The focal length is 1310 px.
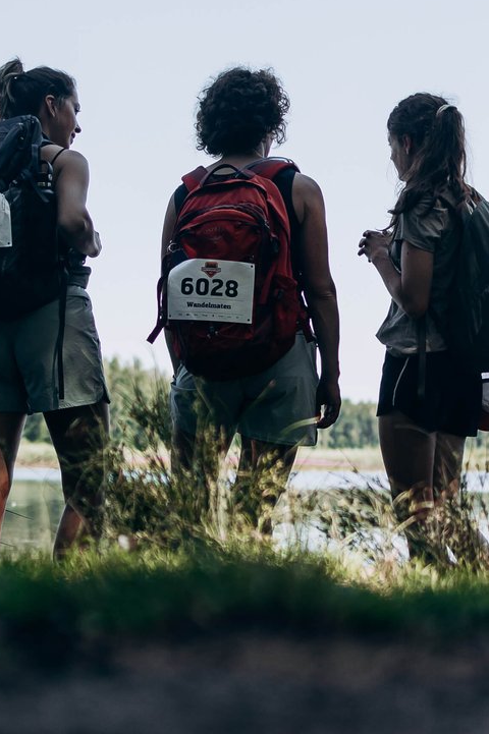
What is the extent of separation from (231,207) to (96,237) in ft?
1.74

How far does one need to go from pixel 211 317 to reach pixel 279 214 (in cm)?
47

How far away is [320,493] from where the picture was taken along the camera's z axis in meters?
5.09

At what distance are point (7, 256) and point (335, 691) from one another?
303cm

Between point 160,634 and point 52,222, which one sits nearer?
point 160,634

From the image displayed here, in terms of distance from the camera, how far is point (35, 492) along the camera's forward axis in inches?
1046

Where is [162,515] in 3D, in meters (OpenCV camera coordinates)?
(-0.29, 0.52, 4.68)

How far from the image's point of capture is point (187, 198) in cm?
500

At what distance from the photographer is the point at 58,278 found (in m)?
4.86

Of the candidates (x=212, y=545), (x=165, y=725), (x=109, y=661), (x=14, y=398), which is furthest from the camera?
(x=14, y=398)

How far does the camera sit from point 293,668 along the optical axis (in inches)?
86.1

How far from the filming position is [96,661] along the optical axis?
2.23 metres

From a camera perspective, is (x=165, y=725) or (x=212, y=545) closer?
(x=165, y=725)

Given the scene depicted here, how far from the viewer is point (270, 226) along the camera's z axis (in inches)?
188

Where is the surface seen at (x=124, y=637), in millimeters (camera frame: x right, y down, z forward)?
(-215, 482, 2388)

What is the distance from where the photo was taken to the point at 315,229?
491 cm

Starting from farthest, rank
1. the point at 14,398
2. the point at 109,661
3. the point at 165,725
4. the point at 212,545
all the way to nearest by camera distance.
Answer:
the point at 14,398
the point at 212,545
the point at 109,661
the point at 165,725

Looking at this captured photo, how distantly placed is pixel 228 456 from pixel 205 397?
25 centimetres

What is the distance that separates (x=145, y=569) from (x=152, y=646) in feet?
2.97

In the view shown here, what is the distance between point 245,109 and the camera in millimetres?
5090

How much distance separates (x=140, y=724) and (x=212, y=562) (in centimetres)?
163

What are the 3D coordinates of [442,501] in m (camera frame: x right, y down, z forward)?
(0.72, 0.49, 4.88)
